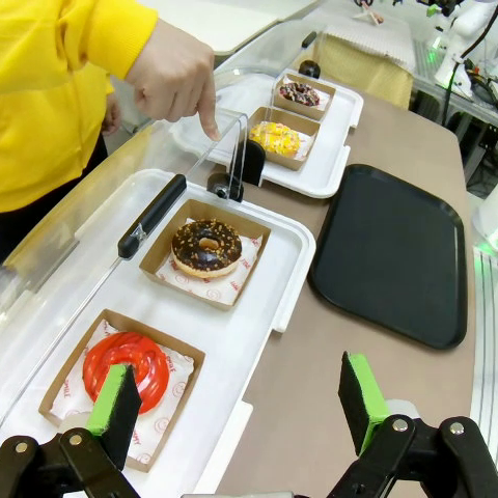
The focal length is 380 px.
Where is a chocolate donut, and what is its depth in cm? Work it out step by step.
Position in the image: (205, 244)
Edges: (172, 248), (241, 248)
Size in pixels = 241 - 172 = 69 px
Physical size: about 9.0 cm
Depth = focal length * physical size / size in pixels = 380 * 9.0 / 69 = 49.6 cm
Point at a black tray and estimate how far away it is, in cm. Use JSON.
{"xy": [390, 254], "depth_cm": 55.2}
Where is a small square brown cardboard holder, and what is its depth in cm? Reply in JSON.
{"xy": [125, 324], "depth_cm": 41.7}
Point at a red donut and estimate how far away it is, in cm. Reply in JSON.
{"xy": [130, 348], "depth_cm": 38.7}
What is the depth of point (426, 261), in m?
0.551
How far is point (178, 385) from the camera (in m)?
0.394
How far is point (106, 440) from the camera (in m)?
0.099
